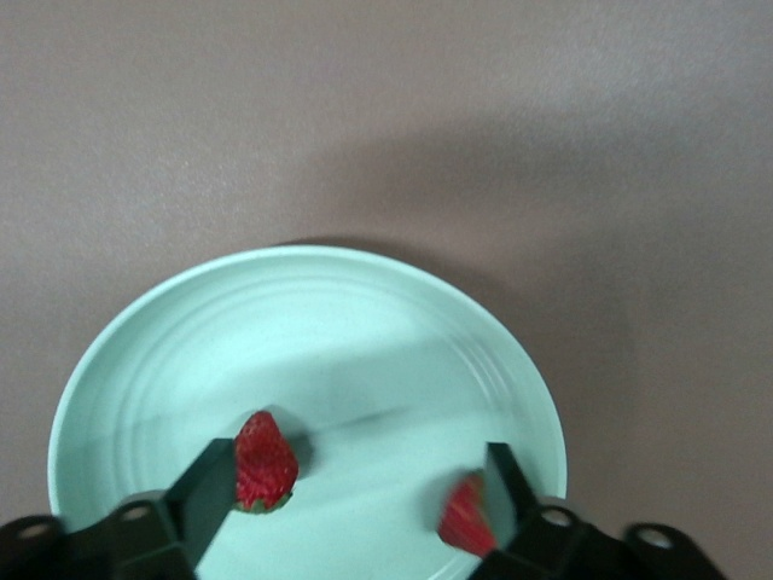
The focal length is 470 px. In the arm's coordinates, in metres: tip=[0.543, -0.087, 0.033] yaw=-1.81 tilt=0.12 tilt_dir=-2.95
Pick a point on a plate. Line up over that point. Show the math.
Plate: at (302, 328)
Where the gripper would land: (361, 426)
Offset right in the picture ~ -0.022 m
Offset up in the picture ~ 0.045 m
Picture right, in the arm's axes = (cos(yaw), sin(yaw)) = (cos(-1.81), sin(-1.81)) = (-0.237, -0.972)
Picture up, in the arm's axes = (-sin(yaw), cos(yaw)) = (0.972, -0.237)
Move = offset right * picture right + offset up * picture up = -0.022 * (-0.237, -0.972) + 0.045 * (0.972, -0.237) = (0.049, 0.011) m
Target = tip + move = (0.543, -0.087) + (0.049, 0.011) = (0.592, -0.076) m
Distance to move = sqrt(0.049**2 + 0.011**2) = 0.050 m
Lined up to begin with (within 0.02 m)? 0.050 >= 0.02, so no
